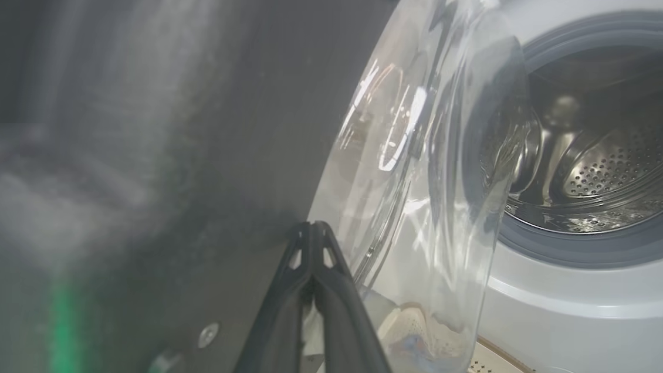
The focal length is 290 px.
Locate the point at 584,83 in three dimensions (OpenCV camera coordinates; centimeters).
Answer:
(49.1, -20.0, 55.8)

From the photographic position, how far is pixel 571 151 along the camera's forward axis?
61.7 cm

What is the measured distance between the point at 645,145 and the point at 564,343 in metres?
0.408

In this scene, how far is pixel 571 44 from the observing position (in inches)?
12.67

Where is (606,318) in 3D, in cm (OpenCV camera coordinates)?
(39.7, 19.1, 42.1)

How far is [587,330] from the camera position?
44.2 centimetres

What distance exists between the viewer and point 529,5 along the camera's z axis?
324 mm

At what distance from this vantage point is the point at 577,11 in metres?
0.307

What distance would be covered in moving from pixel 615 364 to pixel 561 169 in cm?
37.3

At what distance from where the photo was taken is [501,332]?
525 millimetres

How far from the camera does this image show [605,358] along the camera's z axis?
17.53 inches

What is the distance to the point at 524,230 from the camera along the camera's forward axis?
465 millimetres

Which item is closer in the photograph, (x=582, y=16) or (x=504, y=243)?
(x=582, y=16)

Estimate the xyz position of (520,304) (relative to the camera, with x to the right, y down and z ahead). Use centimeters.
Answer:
(30.5, 19.1, 48.0)

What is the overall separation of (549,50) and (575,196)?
1.493 ft

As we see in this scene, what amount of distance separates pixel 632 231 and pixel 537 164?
297 mm

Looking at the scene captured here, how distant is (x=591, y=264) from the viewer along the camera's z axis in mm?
418

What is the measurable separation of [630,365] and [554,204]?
0.339 metres

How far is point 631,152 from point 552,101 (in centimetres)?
17.4

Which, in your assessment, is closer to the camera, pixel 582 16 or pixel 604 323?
pixel 582 16
